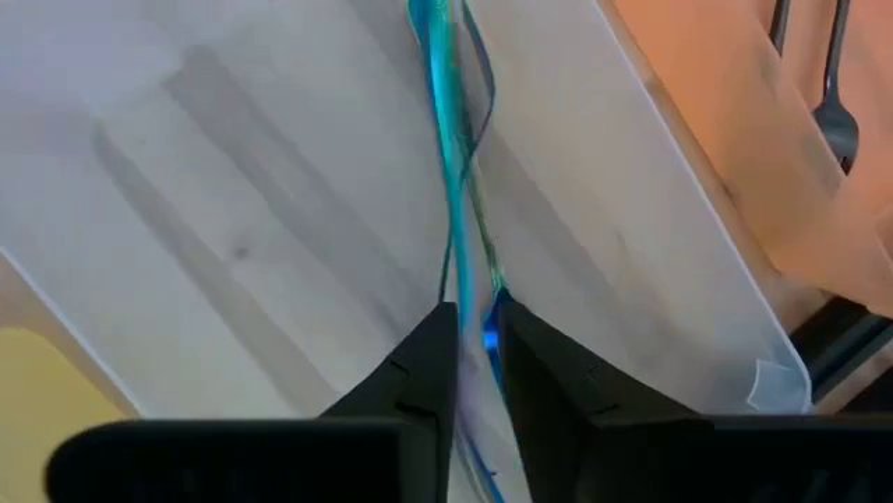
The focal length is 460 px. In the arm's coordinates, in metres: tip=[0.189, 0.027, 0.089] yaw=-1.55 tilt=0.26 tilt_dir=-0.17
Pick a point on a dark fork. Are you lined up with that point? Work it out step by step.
Dark fork: at (839, 125)
Going straight down, the gripper lands at: (458, 266)
Error right in the image ≈ 0.181 m
Error up in the image ≈ 0.064 m
Image right, in the arm's axes = (cos(yaw), sin(yaw)) = (cos(-1.55), sin(-1.55)) = (0.021, -1.000)
Image up, in the arm's axes = (-sin(yaw), cos(yaw)) = (1.000, 0.021)
Move = error right × image right + error up × image up = 0.181 × (0.021, -1.000) + 0.064 × (1.000, 0.021) = (0.068, -0.180) m
Goal = tip + move = (0.189, 0.027) + (0.068, -0.180) = (0.257, -0.153) m
Length of the move = √(0.068² + (-0.180)²) = 0.192 m
Lined up (within 0.02 m)? 0.192 ≥ 0.02, so no
